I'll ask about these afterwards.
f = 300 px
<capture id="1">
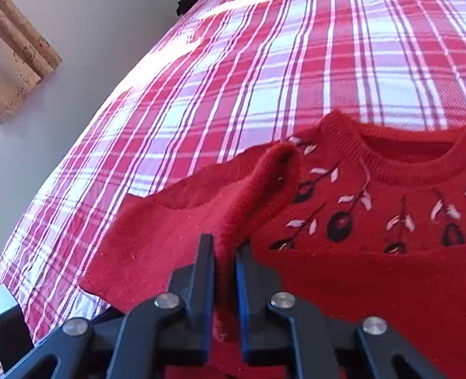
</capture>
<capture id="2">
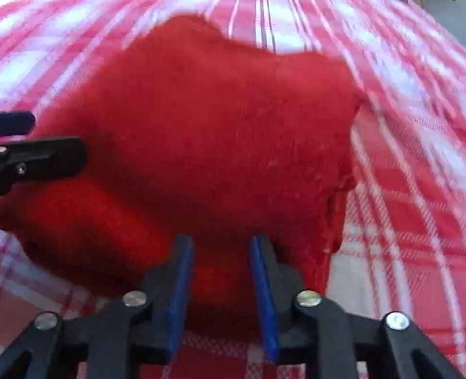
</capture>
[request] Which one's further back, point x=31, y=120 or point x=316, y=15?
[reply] Point x=316, y=15.
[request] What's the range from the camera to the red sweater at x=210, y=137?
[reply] Approx. 14.7 cm.
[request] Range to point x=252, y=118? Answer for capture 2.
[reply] Approx. 15.3 cm.
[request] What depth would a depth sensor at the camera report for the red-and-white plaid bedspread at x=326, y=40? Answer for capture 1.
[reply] Approx. 39.7 cm.
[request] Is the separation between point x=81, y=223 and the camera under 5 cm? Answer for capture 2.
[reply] No.
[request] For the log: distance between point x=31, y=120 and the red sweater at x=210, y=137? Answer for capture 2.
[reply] Approx. 14.7 cm.
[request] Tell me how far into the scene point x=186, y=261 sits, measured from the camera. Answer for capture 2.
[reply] Approx. 9.7 cm.
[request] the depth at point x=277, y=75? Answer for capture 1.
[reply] Approx. 39.3 cm.
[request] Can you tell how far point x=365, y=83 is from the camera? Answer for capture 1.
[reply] Approx. 30.4 cm.
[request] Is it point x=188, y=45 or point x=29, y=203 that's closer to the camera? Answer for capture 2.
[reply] Point x=29, y=203.
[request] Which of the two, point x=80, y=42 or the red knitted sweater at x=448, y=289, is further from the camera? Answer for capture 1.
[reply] Point x=80, y=42.
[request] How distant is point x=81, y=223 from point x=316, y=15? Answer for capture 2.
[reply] Approx. 54.6 cm.
